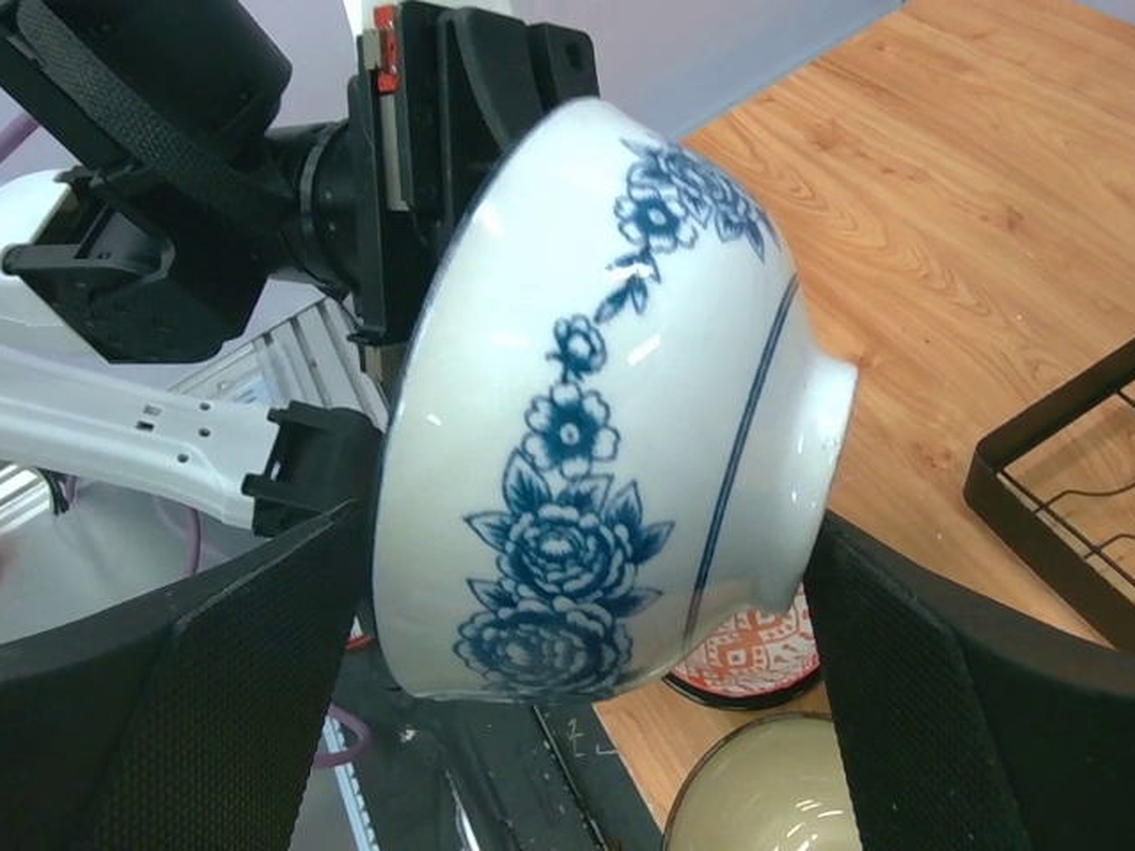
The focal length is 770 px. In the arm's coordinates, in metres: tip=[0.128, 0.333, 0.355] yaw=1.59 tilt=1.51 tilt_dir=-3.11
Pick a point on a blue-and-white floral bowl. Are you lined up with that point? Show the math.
Blue-and-white floral bowl: at (621, 417)
Spot straight below the gripper: (581, 521)
Offset right in the picture ~ 0.020 m
Offset up in the picture ~ -0.014 m (as if seen from straight overhead; perspective puts the point's pixel above the landing spot)
Picture right, in the arm's axes = (cos(yaw), sin(yaw)) = (cos(1.59), sin(1.59)) = (-0.019, 1.000)
Picture up, in the arm's axes = (-sin(yaw), cos(yaw)) = (-1.000, -0.019)
Move = offset right * picture right + offset up * picture up = 0.020 * (-0.019, 1.000) + (-0.014) * (-1.000, -0.019) = (0.014, 0.020) m
Target = tip + move = (0.128, 0.333) + (0.014, 0.020) = (0.142, 0.353) m
Length of the move = sqrt(0.014**2 + 0.020**2) = 0.024 m
Lined up (within 0.02 m)? 0.024 >= 0.02, so no
